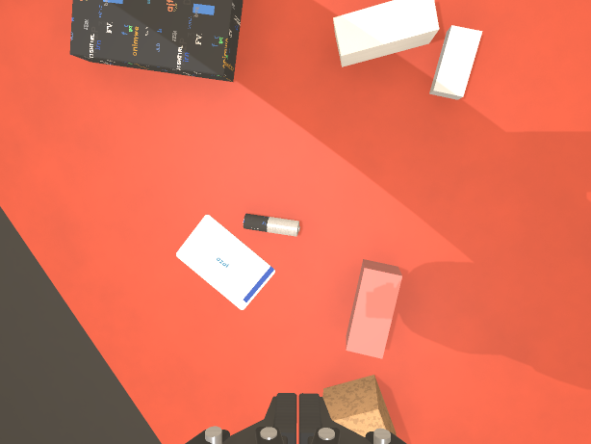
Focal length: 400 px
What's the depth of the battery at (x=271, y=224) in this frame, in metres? 0.359 metres
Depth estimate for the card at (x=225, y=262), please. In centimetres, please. 38.5 centimetres
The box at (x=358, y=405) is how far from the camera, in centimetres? 34.5 centimetres
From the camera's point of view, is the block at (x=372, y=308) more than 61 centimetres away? Nope
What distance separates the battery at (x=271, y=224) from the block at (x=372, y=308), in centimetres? 11.4 centimetres
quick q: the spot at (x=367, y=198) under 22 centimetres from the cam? Nope
